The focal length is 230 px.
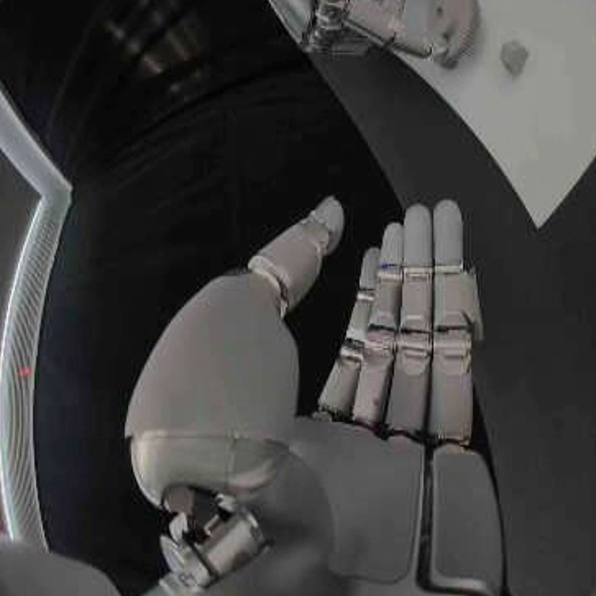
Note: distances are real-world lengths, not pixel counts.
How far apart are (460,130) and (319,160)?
77.8 cm

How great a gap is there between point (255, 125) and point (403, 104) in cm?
98.7

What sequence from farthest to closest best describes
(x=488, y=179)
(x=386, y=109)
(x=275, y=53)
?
(x=275, y=53) → (x=386, y=109) → (x=488, y=179)

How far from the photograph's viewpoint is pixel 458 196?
0.21 metres

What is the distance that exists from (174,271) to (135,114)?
1.23m

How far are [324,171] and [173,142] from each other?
95.4 cm

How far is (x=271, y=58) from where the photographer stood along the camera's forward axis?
1.16 meters

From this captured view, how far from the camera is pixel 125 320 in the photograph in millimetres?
729

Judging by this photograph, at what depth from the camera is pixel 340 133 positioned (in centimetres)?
93.2

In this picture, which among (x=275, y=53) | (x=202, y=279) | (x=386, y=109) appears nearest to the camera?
(x=386, y=109)

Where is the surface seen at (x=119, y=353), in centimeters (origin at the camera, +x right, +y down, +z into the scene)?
(-67.9, 17.2, 68.7)

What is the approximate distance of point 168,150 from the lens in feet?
3.54

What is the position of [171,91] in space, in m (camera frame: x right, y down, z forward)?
(-0.867, -1.112, 1.128)

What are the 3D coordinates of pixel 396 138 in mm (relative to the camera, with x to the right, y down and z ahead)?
(158, -206, 307)

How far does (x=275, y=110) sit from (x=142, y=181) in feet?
2.65

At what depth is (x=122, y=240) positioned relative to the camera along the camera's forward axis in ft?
2.89

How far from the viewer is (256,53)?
1.12m

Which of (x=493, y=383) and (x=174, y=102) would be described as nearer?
(x=493, y=383)

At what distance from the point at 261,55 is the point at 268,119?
1.780ft

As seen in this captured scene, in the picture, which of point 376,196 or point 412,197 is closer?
point 412,197

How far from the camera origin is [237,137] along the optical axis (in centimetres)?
100.8

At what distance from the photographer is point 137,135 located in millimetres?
1209
